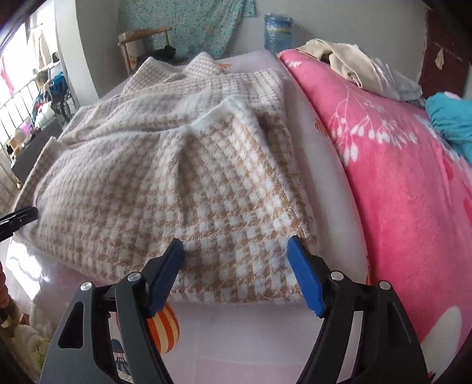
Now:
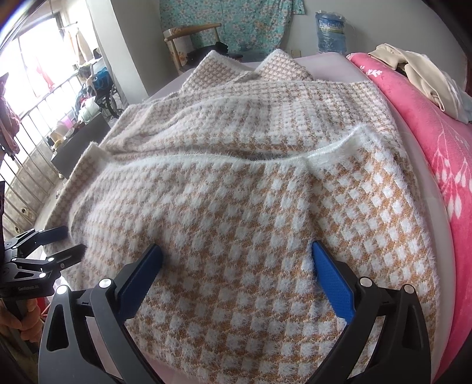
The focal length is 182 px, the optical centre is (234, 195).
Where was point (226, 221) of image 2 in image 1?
[131, 166]
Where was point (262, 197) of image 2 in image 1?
[155, 152]
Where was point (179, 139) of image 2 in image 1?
[111, 125]
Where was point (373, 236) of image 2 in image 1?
[233, 168]
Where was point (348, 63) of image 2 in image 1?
[272, 58]
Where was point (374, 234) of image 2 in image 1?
[234, 167]
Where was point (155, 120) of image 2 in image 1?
[99, 117]
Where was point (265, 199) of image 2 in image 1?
[156, 153]
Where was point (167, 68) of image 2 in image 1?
[119, 71]
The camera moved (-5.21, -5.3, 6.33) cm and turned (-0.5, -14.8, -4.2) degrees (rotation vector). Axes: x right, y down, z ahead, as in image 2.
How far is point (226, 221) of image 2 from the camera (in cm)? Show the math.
Same point in image 1: (131, 166)
Lens distortion: too large to triangulate
Depth by eye ≈ 11.7 cm
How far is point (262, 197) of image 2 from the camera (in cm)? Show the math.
Same point in image 1: (155, 152)
Lens distortion: too large to triangulate
Depth by eye ≈ 12.6 cm
